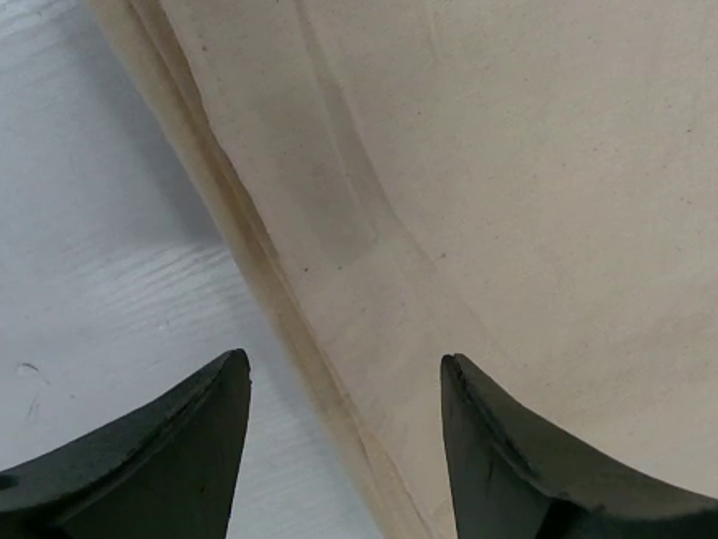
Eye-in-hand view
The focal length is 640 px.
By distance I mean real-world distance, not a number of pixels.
The point at (599, 336) and the point at (282, 479) are 4.8 in apart.
The point at (2, 319) and the point at (656, 251) are 7.9 in apart.
The point at (248, 106) and the point at (217, 15) are 0.9 in apart.
From the viewpoint of this photo, the point at (181, 18) is 5.8 in away.
The camera is separated from the point at (217, 15) by 5.8 in.
Relative to the camera, the point at (248, 106) sits at a depth of 6.3 in.
Measured from the camera, the closer of the point at (599, 336) and the point at (2, 319) is the point at (2, 319).
